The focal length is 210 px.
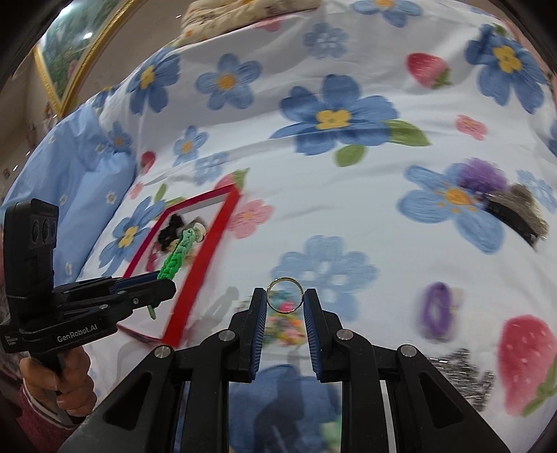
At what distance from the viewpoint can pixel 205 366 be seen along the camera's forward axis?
59 millimetres

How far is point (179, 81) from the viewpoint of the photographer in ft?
1.408

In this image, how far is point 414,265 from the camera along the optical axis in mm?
178

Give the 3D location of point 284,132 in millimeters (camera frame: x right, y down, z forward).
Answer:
(4, -235, 435)

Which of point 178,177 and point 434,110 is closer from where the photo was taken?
point 434,110

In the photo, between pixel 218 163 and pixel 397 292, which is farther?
pixel 218 163

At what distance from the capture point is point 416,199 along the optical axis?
0.225 meters

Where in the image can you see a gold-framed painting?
(70, 41)

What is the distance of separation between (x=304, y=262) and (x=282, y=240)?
46 millimetres

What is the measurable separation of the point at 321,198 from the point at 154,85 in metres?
0.620

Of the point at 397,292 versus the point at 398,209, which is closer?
the point at 397,292

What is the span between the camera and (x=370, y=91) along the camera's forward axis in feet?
1.232

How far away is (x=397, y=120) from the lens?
315 mm

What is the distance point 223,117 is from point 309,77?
247 mm

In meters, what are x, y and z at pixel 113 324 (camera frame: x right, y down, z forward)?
(-0.112, 0.056, 0.101)

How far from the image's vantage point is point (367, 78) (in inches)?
14.26

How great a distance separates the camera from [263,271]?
0.800 ft

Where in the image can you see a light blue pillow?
(72,164)

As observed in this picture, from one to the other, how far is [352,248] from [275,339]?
12.1cm
